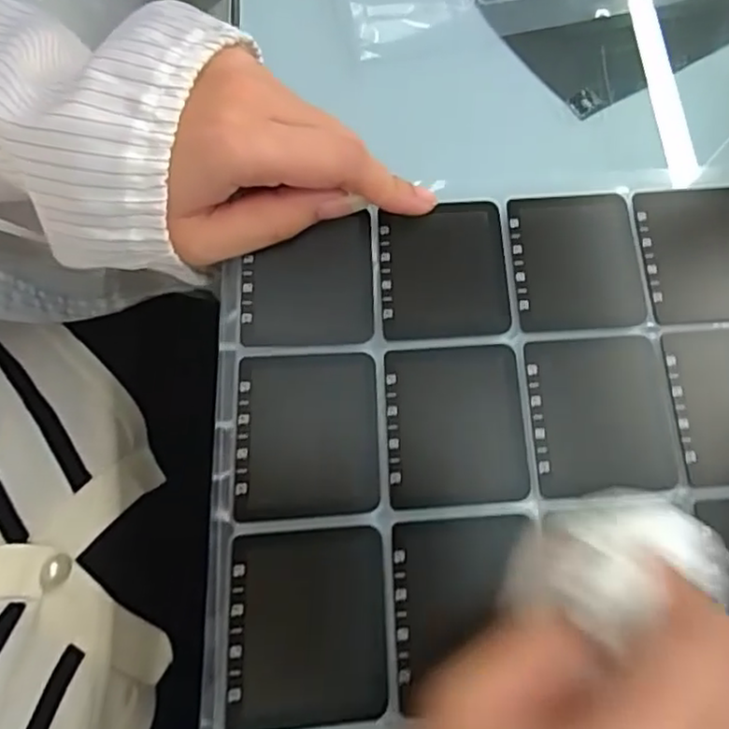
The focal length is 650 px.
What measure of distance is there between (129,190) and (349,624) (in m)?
0.160

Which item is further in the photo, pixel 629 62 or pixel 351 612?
pixel 629 62

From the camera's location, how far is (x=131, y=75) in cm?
21.5

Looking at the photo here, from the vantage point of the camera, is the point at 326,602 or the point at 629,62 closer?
the point at 326,602

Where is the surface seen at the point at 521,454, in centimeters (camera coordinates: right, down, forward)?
(5.8, 3.0, 24.3)

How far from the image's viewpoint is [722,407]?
23.8cm

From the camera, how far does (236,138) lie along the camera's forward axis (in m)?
0.211

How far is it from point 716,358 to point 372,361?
0.130 metres

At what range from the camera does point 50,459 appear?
1.132ft

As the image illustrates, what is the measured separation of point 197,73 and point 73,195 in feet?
0.190

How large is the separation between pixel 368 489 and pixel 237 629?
0.190ft

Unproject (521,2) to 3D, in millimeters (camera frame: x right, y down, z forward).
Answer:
(72, -166, 269)

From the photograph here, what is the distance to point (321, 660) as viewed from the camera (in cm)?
23.7

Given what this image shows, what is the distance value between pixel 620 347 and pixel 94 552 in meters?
0.253

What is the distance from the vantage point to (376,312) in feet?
0.833

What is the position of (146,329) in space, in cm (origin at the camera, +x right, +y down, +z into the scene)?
(-16.6, -3.2, 53.2)

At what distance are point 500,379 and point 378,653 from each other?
97mm

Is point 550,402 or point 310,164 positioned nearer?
point 310,164

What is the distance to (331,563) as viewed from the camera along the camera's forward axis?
241 mm

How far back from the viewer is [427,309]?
0.253 meters

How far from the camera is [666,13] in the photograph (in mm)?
271
